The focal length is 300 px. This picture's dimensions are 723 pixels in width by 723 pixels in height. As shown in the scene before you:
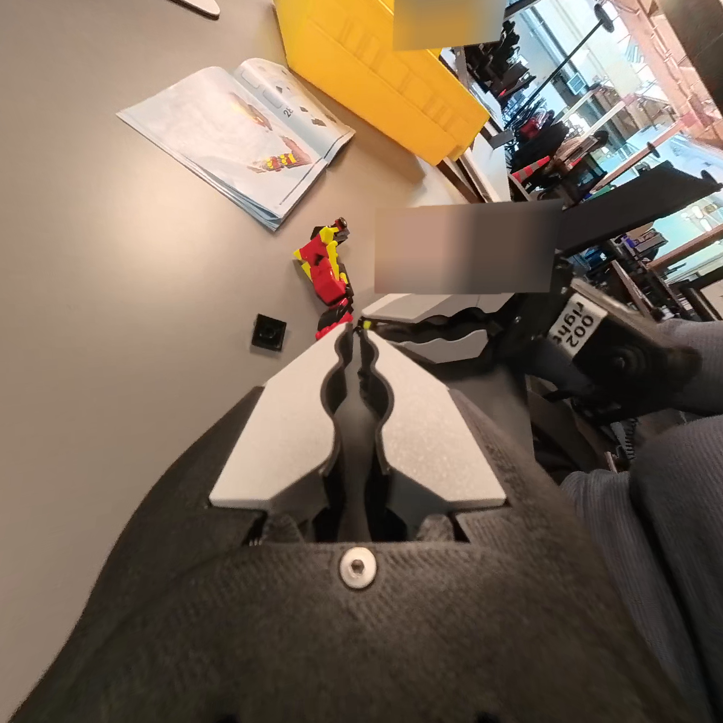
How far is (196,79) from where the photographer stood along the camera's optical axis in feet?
0.71

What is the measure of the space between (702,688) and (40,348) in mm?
408

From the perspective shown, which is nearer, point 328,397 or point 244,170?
point 328,397

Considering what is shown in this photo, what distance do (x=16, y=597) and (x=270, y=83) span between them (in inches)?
14.67

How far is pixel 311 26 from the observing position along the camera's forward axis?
32.6 cm

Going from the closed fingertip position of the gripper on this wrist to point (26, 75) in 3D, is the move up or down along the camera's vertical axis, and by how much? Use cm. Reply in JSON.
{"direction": "up", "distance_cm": 12.9}

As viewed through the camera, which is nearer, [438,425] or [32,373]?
[438,425]

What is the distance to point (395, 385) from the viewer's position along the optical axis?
9.8 centimetres

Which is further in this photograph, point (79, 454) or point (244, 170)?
point (244, 170)

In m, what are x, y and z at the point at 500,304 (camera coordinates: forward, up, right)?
(0.189, 0.036, 0.087)

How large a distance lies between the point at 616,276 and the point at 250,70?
4.42 m

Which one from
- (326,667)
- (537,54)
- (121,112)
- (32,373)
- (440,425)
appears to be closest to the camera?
(326,667)

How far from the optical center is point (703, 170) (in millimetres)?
4431

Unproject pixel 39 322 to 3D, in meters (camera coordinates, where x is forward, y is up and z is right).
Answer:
(0.111, 0.014, -0.118)

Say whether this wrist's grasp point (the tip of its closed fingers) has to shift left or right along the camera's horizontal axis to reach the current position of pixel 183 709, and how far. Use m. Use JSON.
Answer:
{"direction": "left", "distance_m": 0.022}

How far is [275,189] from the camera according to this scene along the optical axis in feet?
0.72

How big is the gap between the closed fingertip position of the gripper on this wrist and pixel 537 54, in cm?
659.2

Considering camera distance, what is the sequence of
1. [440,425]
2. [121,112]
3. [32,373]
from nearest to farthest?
[440,425]
[32,373]
[121,112]

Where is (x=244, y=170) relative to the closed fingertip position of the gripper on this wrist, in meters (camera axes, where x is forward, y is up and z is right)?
(0.061, 0.119, -0.083)

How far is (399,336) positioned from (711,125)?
7.81 meters

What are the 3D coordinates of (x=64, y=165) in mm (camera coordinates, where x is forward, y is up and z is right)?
(144, 93, -141)

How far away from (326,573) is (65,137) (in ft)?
0.74

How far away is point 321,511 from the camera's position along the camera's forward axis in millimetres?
138

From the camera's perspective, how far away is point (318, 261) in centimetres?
20.5

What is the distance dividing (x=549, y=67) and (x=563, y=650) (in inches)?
264.29

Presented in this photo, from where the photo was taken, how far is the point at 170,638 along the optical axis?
4.3cm

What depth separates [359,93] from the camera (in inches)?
15.49
